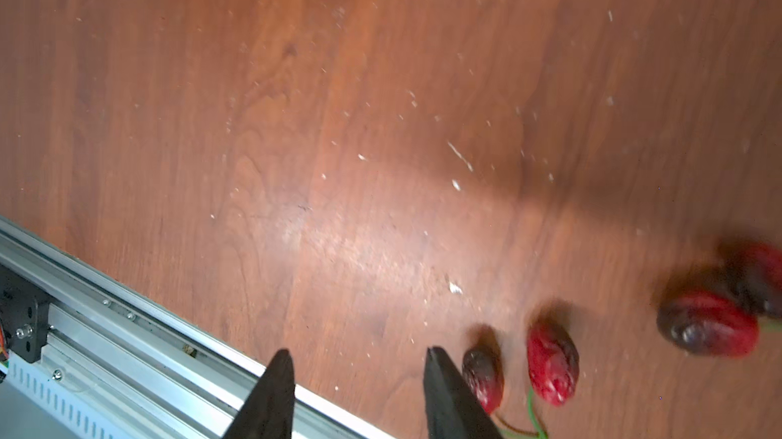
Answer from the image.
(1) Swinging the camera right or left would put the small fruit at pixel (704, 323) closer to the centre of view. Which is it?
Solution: Right
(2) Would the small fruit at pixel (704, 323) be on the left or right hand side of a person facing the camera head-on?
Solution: Left
